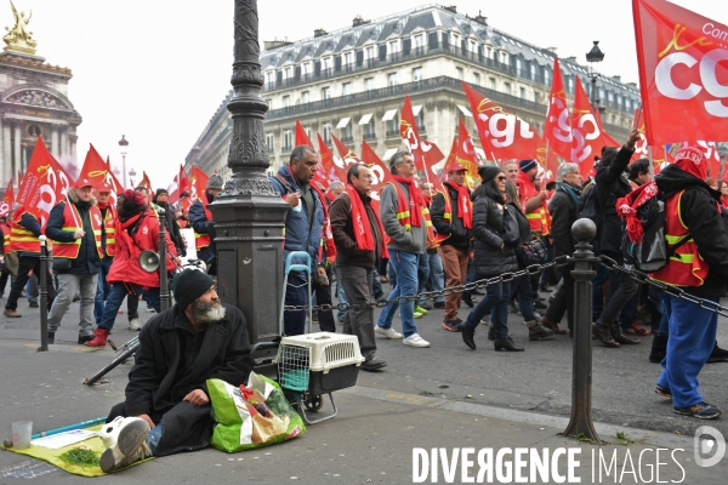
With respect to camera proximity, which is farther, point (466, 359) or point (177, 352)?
point (466, 359)

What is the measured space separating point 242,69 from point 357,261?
2.29 metres

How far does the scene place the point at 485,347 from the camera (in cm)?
804

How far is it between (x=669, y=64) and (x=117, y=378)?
526 centimetres

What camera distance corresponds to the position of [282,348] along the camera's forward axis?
5.04m

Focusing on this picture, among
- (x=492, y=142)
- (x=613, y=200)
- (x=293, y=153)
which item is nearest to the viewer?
(x=293, y=153)

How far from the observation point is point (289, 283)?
602cm

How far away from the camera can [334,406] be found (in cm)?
504

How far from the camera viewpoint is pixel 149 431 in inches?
169

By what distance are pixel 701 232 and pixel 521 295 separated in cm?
354

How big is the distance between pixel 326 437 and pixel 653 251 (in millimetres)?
2612

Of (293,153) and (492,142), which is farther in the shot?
(492,142)

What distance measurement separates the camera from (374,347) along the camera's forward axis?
6781mm

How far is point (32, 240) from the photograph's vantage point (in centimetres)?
1191

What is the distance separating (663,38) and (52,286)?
12008 mm

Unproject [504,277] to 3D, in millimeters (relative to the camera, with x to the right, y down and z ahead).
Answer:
(1048, 259, 5645)

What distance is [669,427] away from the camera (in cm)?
479

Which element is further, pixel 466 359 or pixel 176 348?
pixel 466 359

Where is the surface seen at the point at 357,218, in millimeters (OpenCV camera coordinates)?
(-63, -222, 7070)

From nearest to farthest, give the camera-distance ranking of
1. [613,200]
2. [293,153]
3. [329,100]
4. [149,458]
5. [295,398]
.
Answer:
1. [149,458]
2. [295,398]
3. [293,153]
4. [613,200]
5. [329,100]

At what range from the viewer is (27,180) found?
460 inches

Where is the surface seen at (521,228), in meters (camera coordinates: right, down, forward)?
(1.76, -0.16, 8.43)

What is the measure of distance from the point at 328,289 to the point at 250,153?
2.24 meters
